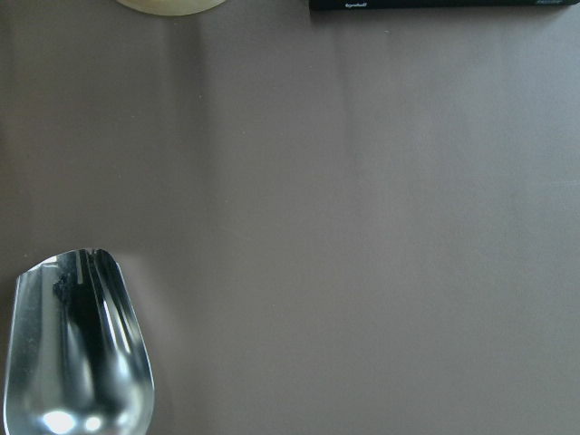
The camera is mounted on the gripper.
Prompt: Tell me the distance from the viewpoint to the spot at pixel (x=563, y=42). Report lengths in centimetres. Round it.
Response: 32

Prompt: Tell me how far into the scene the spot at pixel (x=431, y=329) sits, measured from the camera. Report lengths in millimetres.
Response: 318

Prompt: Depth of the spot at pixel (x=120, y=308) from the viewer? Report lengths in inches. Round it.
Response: 11

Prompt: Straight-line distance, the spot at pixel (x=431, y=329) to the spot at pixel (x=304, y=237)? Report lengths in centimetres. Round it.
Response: 12

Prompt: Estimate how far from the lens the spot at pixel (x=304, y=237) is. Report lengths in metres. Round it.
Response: 0.31

